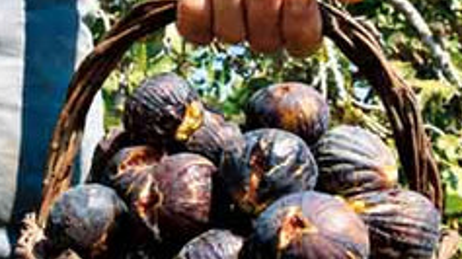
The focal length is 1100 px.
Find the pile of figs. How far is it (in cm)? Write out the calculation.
Location: (244, 195)
Edges: (65, 191), (439, 215)
Apparent size = sqrt((439 - 65)^2 + (215 - 191)^2) = 375 px
True size: about 19.6 cm
Depth = focal length * true size / apparent size = 1100 * 19.6 / 375 = 57.5 cm
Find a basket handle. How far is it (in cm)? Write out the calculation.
Location: (162, 16)
Edges: (69, 94), (416, 102)
Apparent size = sqrt((416 - 69)^2 + (102 - 94)^2) = 347 px
True size: about 19.8 cm
Depth = focal length * true size / apparent size = 1100 * 19.8 / 347 = 62.8 cm
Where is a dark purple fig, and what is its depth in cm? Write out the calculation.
Location: (307, 244)
Edges: (244, 248), (367, 242)
Apparent size = sqrt((367 - 244)^2 + (248 - 242)^2) = 123 px
True size: about 5.8 cm
Depth = focal length * true size / apparent size = 1100 * 5.8 / 123 = 51.9 cm
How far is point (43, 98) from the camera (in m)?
0.707
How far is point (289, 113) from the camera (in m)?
0.630
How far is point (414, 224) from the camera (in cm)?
56.1
